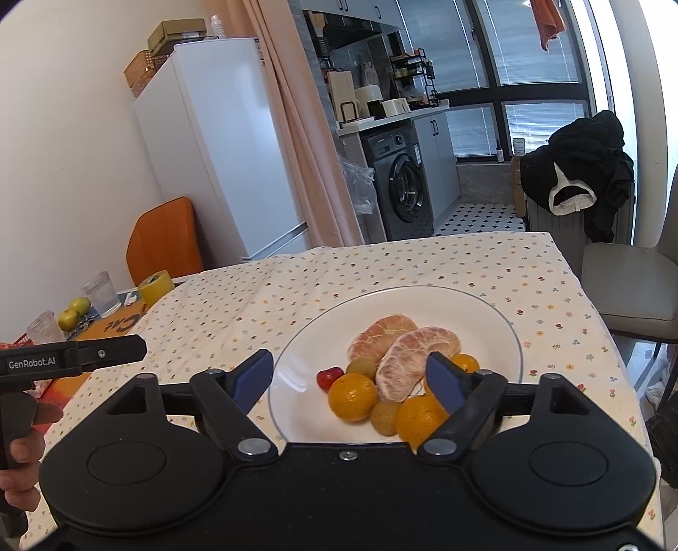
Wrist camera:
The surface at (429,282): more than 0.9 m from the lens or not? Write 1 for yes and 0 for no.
0
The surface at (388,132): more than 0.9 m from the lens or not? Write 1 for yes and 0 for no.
1
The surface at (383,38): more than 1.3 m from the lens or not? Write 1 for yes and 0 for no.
1
